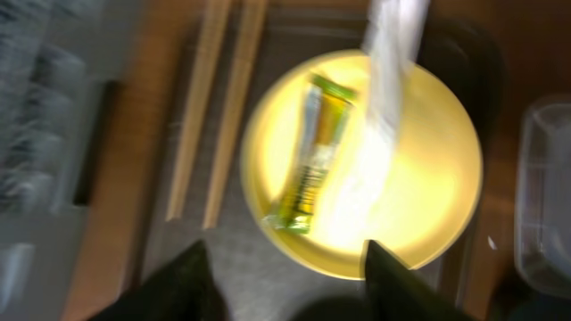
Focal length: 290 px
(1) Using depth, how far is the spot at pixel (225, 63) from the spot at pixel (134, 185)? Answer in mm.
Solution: roughly 164 millimeters
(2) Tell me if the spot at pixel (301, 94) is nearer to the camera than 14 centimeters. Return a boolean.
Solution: false
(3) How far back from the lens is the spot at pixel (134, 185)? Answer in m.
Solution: roughly 0.314 meters
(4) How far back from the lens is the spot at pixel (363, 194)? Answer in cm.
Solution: roughly 24.4 centimeters
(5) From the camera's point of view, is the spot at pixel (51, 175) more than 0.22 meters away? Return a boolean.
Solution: true
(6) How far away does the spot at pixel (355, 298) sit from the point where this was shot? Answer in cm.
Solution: roughly 24.2 centimeters
